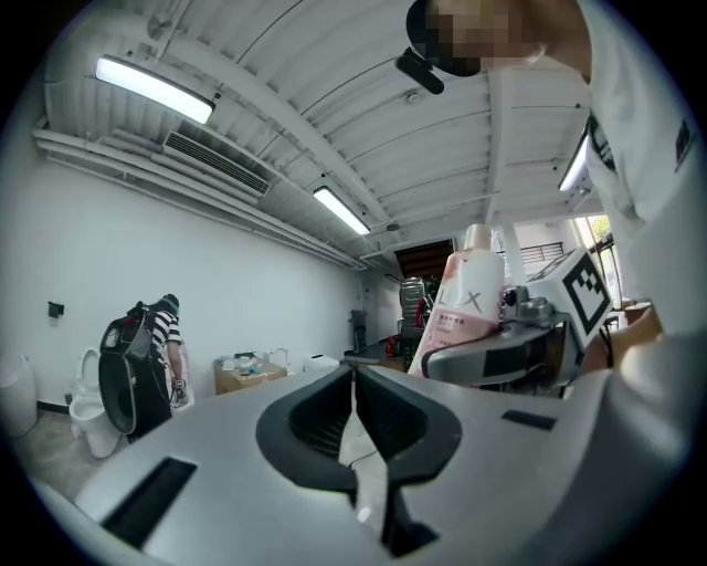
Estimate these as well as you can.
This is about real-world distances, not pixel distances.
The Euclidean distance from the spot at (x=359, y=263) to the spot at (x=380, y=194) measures 2.22 m.
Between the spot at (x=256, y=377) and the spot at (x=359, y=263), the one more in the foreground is the spot at (x=256, y=377).
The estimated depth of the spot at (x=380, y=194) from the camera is 2.31 m.
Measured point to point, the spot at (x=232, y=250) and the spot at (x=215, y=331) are 1.17 m apart.
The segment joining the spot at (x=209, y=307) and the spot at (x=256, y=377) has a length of 1.18 m.
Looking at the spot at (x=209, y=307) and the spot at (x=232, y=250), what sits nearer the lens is the spot at (x=209, y=307).
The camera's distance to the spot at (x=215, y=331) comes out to 1.79 m.
